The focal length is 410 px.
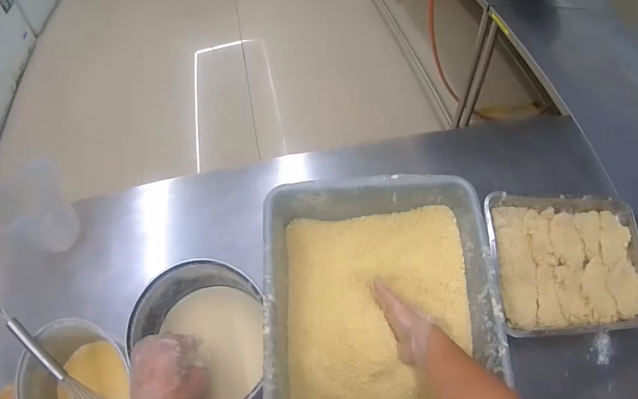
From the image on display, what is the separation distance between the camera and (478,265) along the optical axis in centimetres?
60.0

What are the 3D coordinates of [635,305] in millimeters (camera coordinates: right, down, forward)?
(652, 209, 632)

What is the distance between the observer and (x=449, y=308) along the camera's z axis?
614 millimetres

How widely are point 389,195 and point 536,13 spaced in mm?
1368

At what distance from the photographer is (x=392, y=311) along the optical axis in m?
0.606

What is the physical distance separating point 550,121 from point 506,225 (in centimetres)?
37.2

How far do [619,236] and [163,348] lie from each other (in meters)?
0.906

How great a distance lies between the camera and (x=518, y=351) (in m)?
0.621

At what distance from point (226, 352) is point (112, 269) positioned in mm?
343

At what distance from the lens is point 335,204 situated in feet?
2.204

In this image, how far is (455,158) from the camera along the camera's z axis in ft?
2.943

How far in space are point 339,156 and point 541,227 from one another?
0.536 metres

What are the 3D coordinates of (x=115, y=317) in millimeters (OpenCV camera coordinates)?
(-412, 239, 735)

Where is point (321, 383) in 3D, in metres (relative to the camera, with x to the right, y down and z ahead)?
(0.005, 0.274, 0.569)

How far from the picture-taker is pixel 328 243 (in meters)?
0.696

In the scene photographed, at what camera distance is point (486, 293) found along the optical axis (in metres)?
0.562

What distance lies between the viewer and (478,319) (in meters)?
0.577
